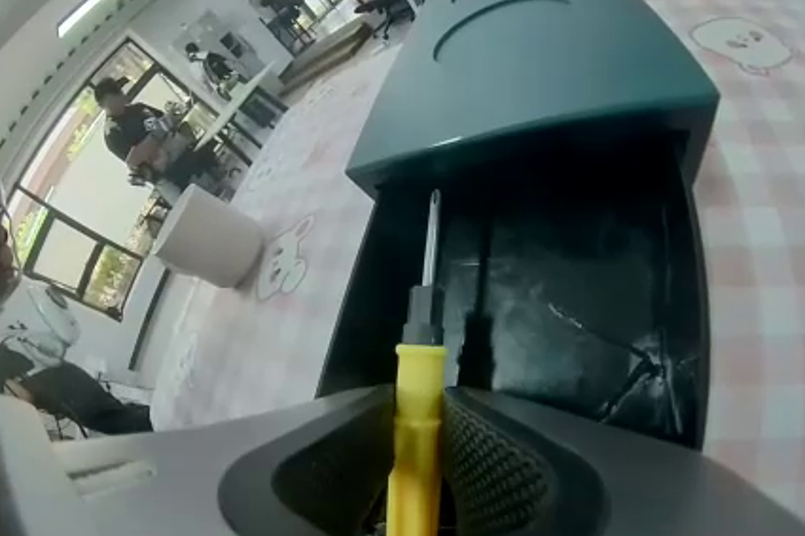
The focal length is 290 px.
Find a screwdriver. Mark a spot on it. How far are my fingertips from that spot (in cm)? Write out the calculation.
Where the fingertips would meet: at (405, 389), depth ≈ 10.7 cm
Screwdriver: at (415, 485), depth ≈ 9.3 cm
Ahead = object depth - fingertip depth = 9.3 - 10.7 = -1.4 cm
Right of the fingertips ≈ 0.4 cm
Down from the fingertips ≈ 3.6 cm
Straight-line distance = √(ahead² + right² + down²) = √((-1.4)² + 0.4² + 3.6²) = 3.9 cm
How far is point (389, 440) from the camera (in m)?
0.094
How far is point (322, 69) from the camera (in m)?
3.554
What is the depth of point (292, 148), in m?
0.385
